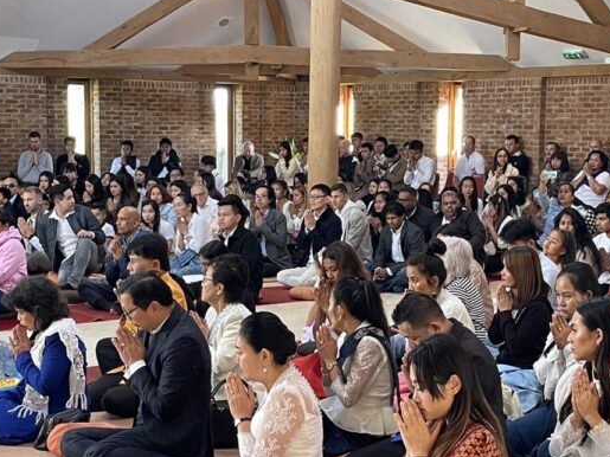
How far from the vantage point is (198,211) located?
1210cm

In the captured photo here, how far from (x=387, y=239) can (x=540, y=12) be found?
376cm

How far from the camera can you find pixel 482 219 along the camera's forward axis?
1315 cm

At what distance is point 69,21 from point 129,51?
157 centimetres

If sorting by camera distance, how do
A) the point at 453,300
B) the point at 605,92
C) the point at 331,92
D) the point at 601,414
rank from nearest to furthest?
the point at 601,414 < the point at 453,300 < the point at 331,92 < the point at 605,92

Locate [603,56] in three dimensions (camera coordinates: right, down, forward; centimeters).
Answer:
(407, -235, 1657)

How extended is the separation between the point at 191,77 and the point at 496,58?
18.2ft

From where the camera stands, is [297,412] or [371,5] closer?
[297,412]

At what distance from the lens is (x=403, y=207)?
11467mm

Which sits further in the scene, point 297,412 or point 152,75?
point 152,75

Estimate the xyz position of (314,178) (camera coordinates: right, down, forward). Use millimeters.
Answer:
(89, -470, 11385)

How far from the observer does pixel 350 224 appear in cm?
1154

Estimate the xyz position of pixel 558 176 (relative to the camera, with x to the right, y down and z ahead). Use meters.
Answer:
(3.32, -0.68, 15.88)

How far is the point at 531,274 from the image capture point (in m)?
6.12

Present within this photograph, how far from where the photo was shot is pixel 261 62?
50.8ft

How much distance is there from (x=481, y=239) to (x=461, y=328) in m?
6.61

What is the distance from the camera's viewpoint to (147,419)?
17.2 ft

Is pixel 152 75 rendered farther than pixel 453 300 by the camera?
Yes

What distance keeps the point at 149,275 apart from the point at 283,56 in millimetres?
10435

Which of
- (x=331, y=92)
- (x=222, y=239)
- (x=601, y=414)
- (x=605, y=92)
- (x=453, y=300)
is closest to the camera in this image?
(x=601, y=414)

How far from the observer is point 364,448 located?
548 cm

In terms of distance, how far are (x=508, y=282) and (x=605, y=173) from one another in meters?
9.69

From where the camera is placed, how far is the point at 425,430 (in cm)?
346
